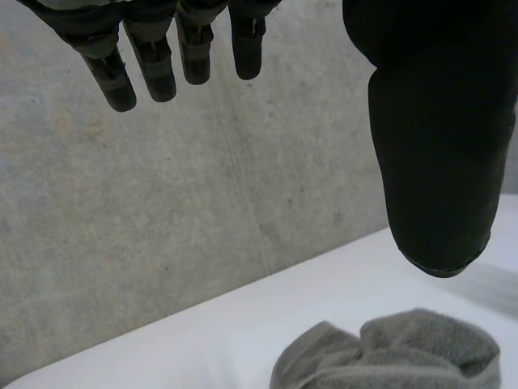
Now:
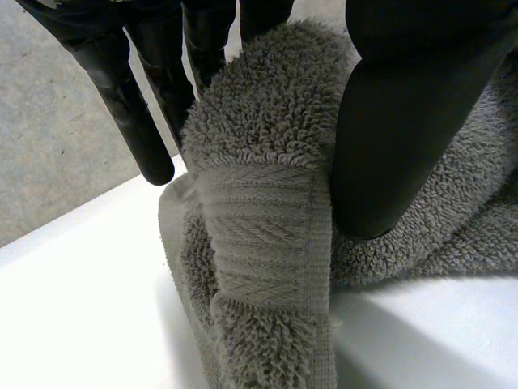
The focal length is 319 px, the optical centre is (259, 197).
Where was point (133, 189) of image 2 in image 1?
[219, 314]
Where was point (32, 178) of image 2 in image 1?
[138, 288]
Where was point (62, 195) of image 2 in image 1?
[157, 305]
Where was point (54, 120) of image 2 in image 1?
[167, 242]
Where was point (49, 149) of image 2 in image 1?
[157, 265]
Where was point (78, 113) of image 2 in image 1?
[186, 238]
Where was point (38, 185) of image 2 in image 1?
[141, 294]
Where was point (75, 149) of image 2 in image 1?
[177, 267]
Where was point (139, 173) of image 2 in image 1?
[223, 293]
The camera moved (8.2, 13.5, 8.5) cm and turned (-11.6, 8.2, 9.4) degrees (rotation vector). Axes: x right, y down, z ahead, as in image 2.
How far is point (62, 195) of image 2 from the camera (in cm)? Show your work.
In image 1: (157, 305)
Lens distortion: small
Without the rotation = (157, 305) rotated by (11.6, -8.2, -9.4) degrees = (125, 259)
Parallax in y = 259 - 195 = 64 px
Pixels from centre = 259 - 197 = 62 px
Depth = (focal length * move down - pixels from centre * move ahead) / parallax = (319 * 13.5 - 62 * 8.5) / 64 = (4306.5 - 527) / 64 = 3779.5 / 64 = 59.1 cm
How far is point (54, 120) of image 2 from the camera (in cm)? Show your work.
In image 1: (167, 242)
Lens distortion: small
Without the rotation = (167, 242) rotated by (11.6, -8.2, -9.4) degrees = (120, 197)
Parallax in y = 197 - 120 = 77 px
Pixels from centre = 197 - 197 = 0 px
Depth = (focal length * move down - pixels from centre * move ahead) / parallax = (319 * 13.5 - 0 * 8.5) / 77 = (4306.5 - 0) / 77 = 4306.5 / 77 = 55.9 cm
